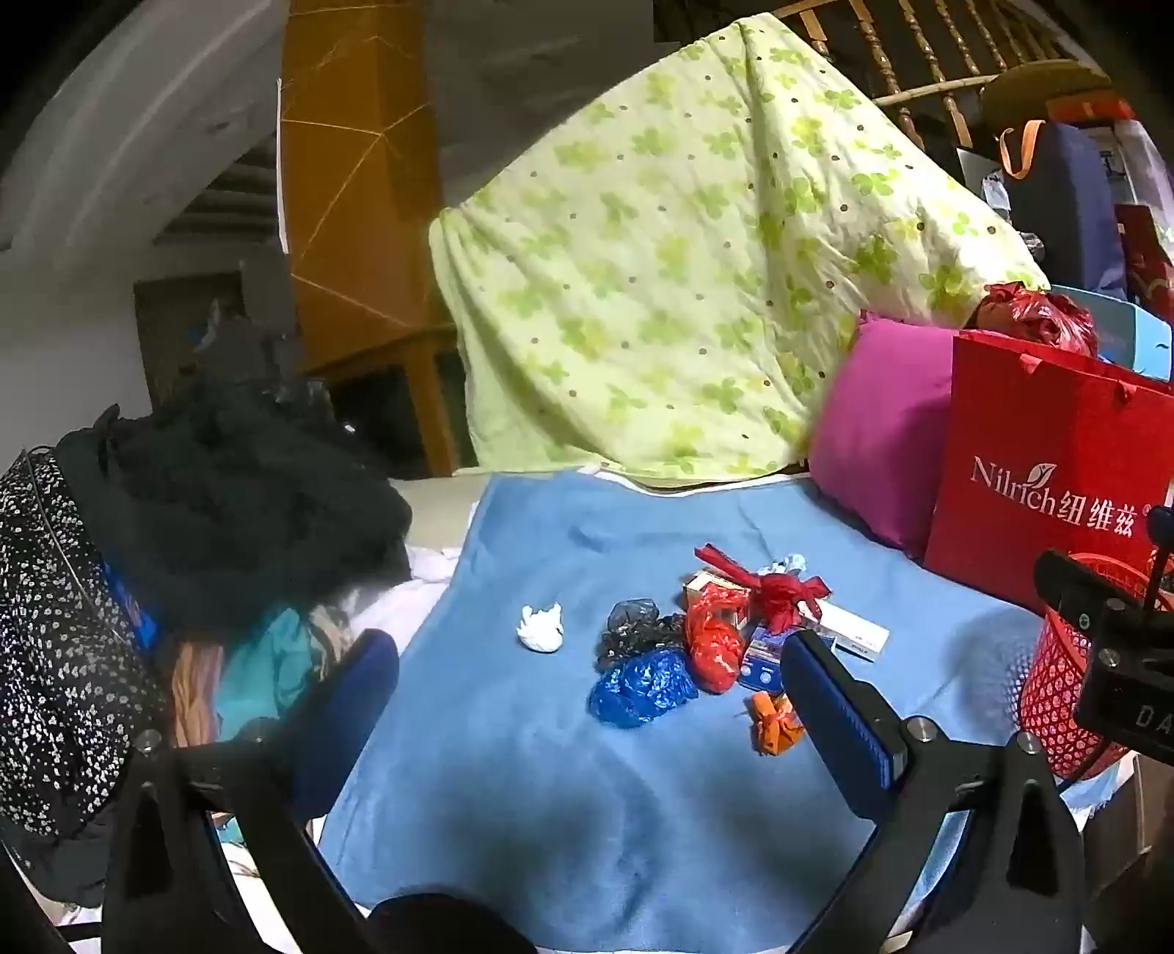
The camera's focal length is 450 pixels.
Dragging both straight at the camera, does the orange wrapper reach it after the white tissue wad?
no

With only the camera's flash lighting them and equally reflective surfaces, which should I tell someone will look brighter, the white tissue wad or the orange wrapper?
the orange wrapper

Suppose a sheet of paper hides the photo's right half. Would most of the orange wrapper be hidden?
yes

Which way should a wrist camera swing, left or right, to re-center its view from the orange wrapper to the white tissue wad?
left

